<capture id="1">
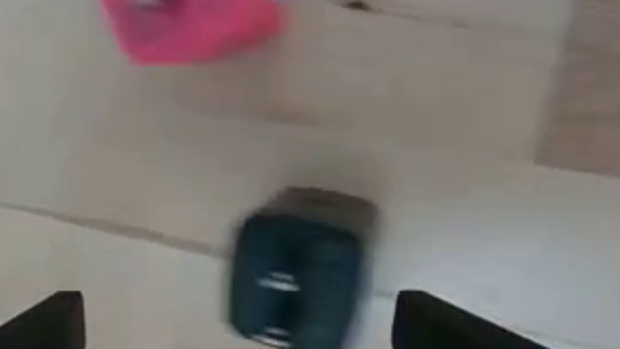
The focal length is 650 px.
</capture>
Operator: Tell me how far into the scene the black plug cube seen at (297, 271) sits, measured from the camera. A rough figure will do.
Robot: Approximately 0.15 m.
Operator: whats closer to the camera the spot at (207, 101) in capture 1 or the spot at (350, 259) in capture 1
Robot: The spot at (350, 259) in capture 1.
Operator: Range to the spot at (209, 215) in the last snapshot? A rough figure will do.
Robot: Approximately 0.20 m.
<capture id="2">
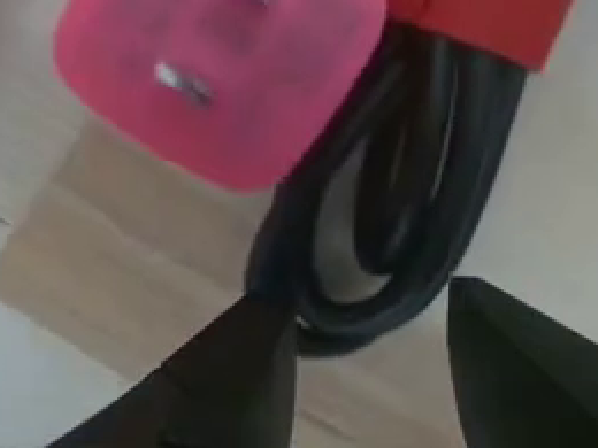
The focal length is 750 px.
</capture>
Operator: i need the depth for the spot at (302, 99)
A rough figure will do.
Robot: Approximately 0.09 m.
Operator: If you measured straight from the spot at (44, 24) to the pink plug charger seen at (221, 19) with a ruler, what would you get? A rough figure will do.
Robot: Approximately 0.05 m.
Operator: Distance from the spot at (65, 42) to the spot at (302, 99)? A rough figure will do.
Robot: Approximately 0.03 m.
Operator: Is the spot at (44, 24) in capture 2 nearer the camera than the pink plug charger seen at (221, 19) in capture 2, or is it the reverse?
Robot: The pink plug charger seen at (221, 19) in capture 2.
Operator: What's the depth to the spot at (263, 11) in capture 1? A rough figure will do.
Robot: Approximately 0.16 m.
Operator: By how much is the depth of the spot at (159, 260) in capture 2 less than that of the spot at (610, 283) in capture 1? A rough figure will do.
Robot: 0.04 m.
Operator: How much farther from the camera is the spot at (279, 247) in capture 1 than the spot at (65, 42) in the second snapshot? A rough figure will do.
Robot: 0.06 m.
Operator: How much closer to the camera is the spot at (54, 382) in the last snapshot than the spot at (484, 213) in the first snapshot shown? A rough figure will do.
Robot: 0.04 m.
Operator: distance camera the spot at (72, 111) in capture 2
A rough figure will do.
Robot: Approximately 0.13 m.
